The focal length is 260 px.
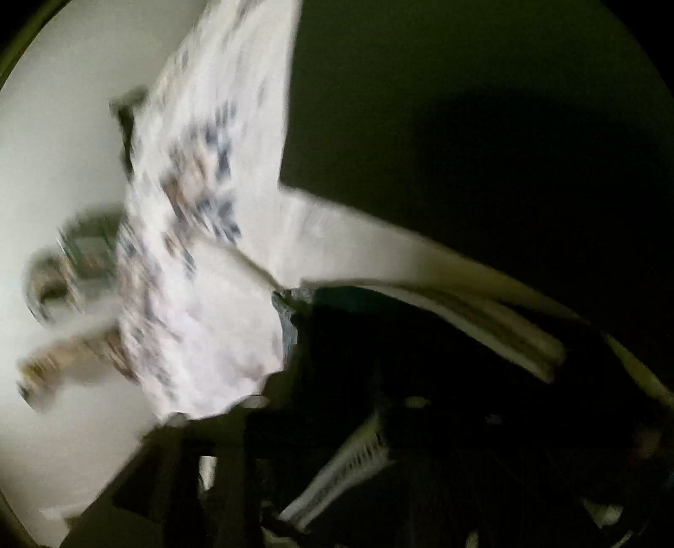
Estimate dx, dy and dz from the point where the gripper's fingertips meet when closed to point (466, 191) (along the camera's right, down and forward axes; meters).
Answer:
(0.054, -0.076, -0.041)

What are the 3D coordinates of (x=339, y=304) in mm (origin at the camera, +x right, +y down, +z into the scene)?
(4, 8, 145)

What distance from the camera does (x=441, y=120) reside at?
8.5 centimetres

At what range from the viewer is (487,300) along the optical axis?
10.0cm

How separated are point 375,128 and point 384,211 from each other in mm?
42

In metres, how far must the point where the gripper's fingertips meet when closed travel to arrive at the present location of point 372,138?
0.113

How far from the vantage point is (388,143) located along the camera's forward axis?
10.3 centimetres

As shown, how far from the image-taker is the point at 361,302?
0.451 ft

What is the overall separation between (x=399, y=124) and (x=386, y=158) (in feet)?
0.059

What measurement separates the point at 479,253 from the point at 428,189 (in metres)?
0.035

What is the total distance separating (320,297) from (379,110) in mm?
110

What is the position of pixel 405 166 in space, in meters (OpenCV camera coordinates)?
(0.033, -0.055, 0.102)

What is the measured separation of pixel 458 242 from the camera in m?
0.098

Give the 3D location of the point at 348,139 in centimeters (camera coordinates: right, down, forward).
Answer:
(0.9, -7.7, 11.6)

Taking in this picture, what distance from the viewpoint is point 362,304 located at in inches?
5.38

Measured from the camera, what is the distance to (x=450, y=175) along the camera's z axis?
0.091m

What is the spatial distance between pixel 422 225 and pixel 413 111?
0.054 meters

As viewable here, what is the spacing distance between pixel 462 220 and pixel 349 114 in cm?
7.9

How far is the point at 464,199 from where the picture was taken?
3.56 inches

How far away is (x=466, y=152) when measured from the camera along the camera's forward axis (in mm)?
83
